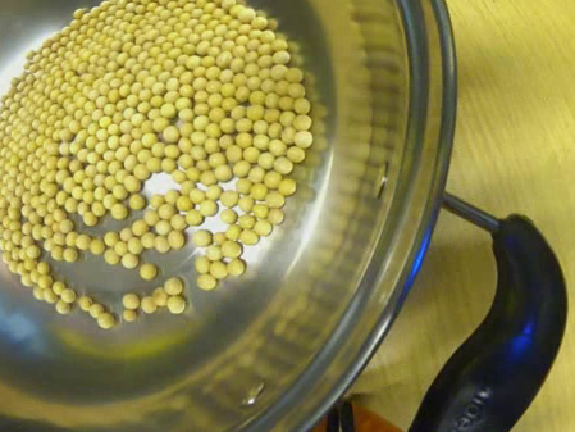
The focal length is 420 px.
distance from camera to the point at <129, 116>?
about 167 millimeters

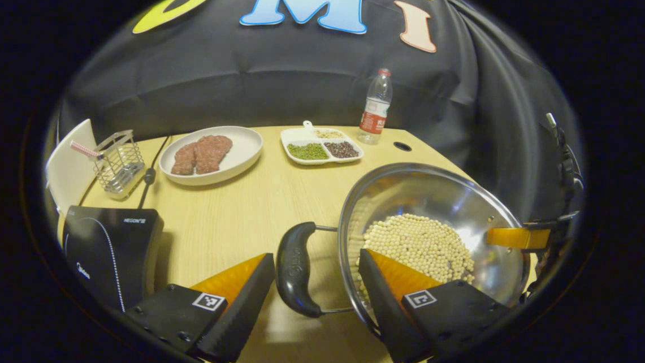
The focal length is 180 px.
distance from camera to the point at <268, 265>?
about 125 millimeters

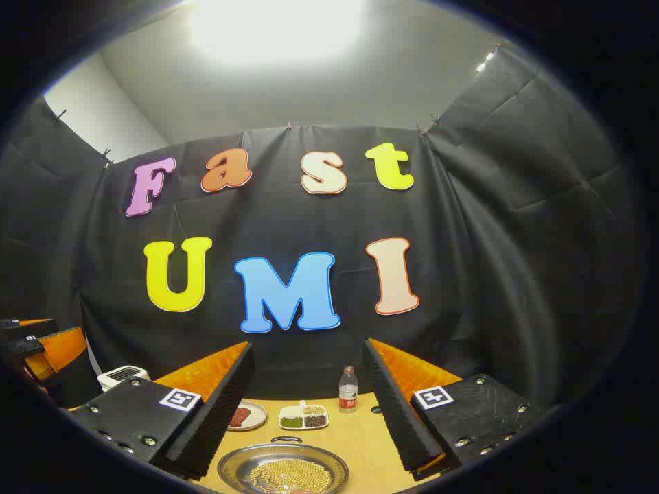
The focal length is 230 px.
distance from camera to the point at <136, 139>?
about 1522 millimeters

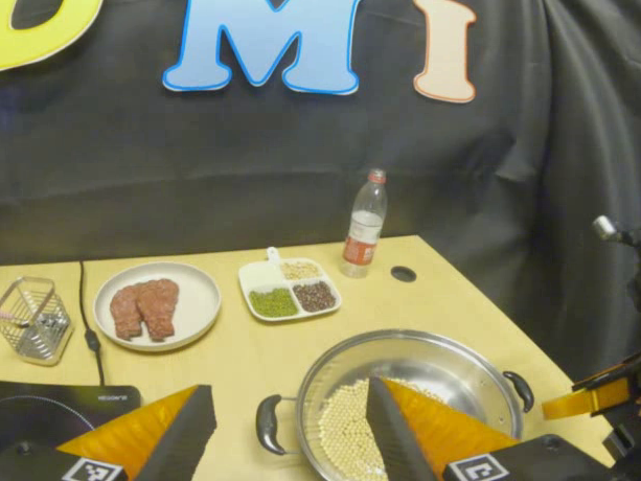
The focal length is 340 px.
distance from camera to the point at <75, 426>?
about 236 millimeters

